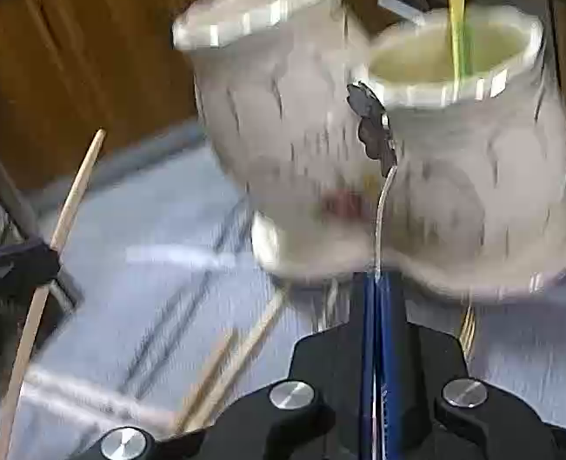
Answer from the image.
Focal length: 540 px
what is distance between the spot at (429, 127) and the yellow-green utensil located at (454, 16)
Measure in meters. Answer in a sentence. Measured point to point, the spot at (429, 127) and the yellow-green utensil located at (454, 16) are 0.072 m apart.
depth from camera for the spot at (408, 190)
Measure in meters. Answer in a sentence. Seen from the camera, the spot at (408, 190) lies at a depth of 0.207 m.
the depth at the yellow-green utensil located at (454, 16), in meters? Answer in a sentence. The distance from the camera to the yellow-green utensil located at (454, 16) comes out to 0.220 m.
